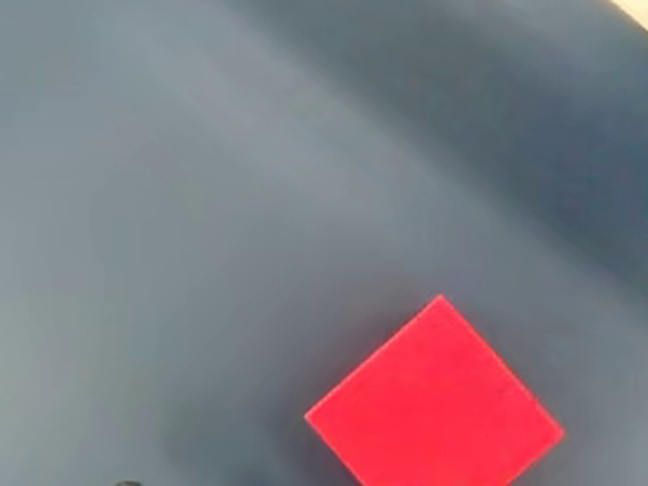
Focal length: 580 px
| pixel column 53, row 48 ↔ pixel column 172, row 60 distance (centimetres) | 3.0 |
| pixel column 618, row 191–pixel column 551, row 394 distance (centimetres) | 4.9 |
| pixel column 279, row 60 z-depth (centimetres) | 14.7 |
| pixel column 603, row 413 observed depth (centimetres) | 12.8 |
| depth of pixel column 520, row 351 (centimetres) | 13.2 |
